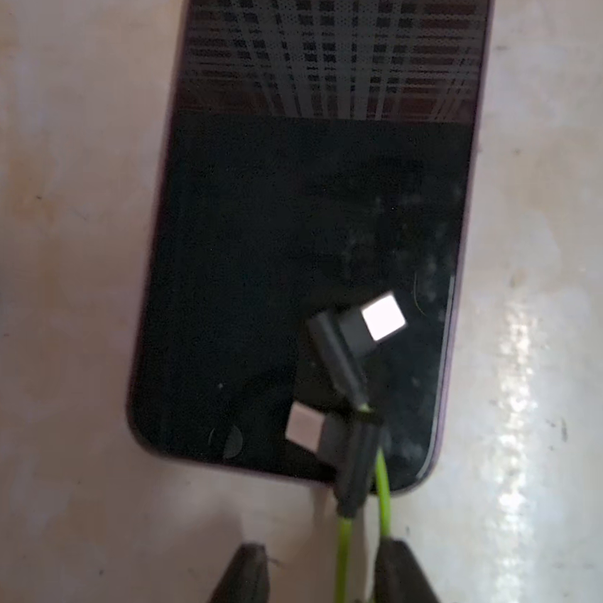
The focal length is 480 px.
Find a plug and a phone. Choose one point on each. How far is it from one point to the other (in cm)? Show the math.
Plug: at (356, 452), depth ≈ 9.8 cm
Phone: at (316, 209), depth ≈ 11.2 cm
Gap across the image ≈ 4.9 cm
Depth gap = 11.2 − 9.8 = 1.4 cm
Straight-line distance = √(gap across the image² + depth gap²) = √(4.9² + 1.4²) = 5.1 cm
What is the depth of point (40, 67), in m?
0.122
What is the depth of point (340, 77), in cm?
11.4
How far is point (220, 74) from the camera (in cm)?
11.5
